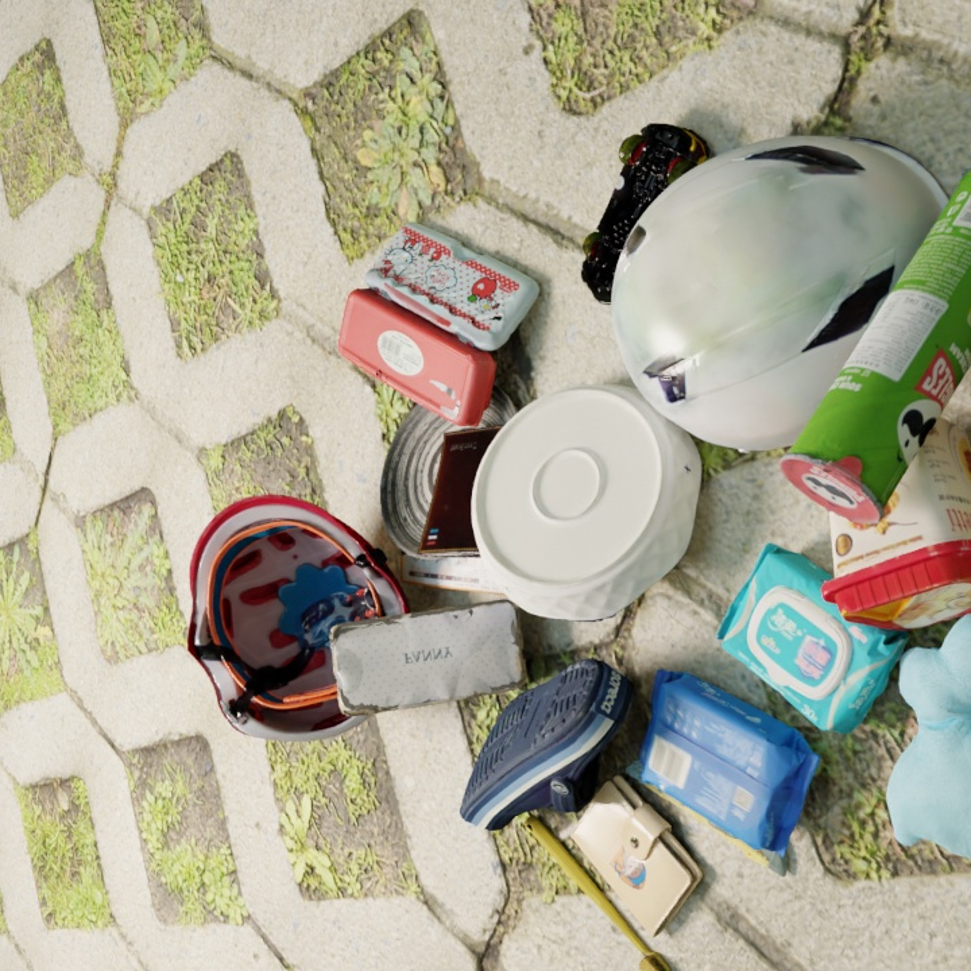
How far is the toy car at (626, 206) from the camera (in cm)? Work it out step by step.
Edges: (689, 129), (584, 282)
Real size ~ 15.2 cm
Apparent size = sqrt((689 - 584)**2 + (282 - 129)**2) = 186 px
Focal length ~ 1240 px
Distance = focal length * real size / apparent size = 1240 * 15.2 / 186 = 101.3 cm
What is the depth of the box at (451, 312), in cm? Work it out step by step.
Edges: (347, 298), (495, 370)
Real size ~ 15.6 cm
Apparent size = sqrt((495 - 347)**2 + (370 - 298)**2) = 165 px
Distance = focal length * real size / apparent size = 1240 * 15.6 / 165 = 117.2 cm
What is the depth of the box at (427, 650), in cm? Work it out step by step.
Edges: (332, 671), (522, 643)
Real size ~ 17.2 cm
Apparent size = sqrt((522 - 332)**2 + (671 - 643)**2) = 192 px
Distance = focal length * real size / apparent size = 1240 * 17.2 / 192 = 111.1 cm
